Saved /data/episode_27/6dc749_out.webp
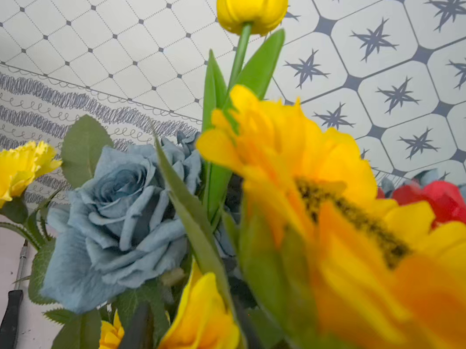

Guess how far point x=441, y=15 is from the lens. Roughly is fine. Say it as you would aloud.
Forty-one centimetres.
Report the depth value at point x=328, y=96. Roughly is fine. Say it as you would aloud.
Forty-five centimetres.
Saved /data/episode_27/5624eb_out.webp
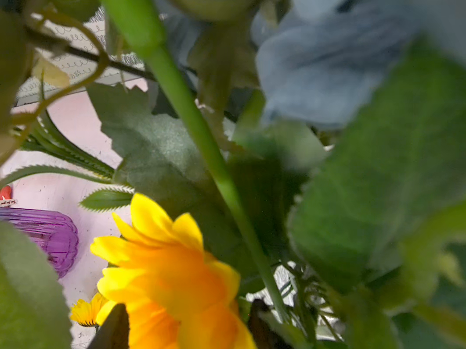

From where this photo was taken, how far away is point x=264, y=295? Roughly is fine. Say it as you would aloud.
Twelve centimetres.
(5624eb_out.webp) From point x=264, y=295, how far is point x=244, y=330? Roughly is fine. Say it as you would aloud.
Three centimetres.
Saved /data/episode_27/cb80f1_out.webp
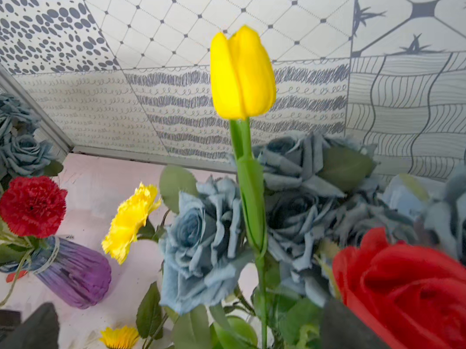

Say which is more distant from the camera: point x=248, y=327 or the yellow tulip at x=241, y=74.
Point x=248, y=327.
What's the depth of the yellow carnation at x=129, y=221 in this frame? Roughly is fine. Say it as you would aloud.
Twenty-six centimetres.
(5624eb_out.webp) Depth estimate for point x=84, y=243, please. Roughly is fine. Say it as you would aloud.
Forty-five centimetres.
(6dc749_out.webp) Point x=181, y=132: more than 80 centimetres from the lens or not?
No.
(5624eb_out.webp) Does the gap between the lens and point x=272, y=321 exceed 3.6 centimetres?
Yes.
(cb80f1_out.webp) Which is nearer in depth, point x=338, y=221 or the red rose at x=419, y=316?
The red rose at x=419, y=316.
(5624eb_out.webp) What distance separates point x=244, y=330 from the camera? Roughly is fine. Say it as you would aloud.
Ten centimetres.
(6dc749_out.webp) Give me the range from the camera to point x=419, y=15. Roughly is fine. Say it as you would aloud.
Forty centimetres.
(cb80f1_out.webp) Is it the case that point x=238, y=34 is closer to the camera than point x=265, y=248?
Yes.
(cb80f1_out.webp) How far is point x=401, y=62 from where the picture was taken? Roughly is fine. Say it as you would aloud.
Forty-two centimetres.
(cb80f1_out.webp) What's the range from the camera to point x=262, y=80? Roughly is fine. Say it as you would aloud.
Fifteen centimetres.
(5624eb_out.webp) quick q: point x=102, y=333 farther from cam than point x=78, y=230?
No.
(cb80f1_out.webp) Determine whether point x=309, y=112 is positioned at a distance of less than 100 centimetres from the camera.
Yes.
